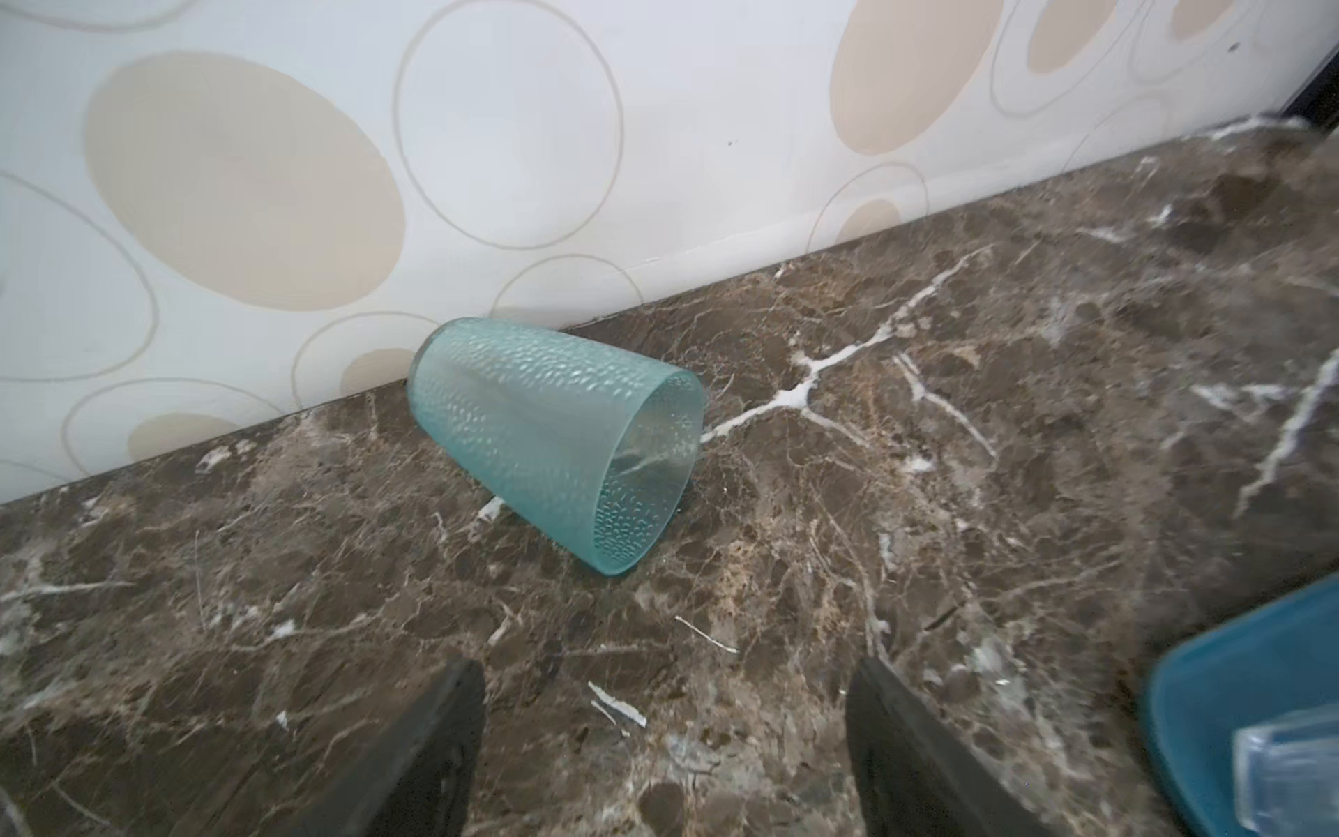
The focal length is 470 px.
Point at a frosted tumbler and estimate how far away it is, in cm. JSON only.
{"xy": [569, 420], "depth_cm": 16.3}
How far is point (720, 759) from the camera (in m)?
0.171
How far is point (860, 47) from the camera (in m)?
0.250
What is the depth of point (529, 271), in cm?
27.3
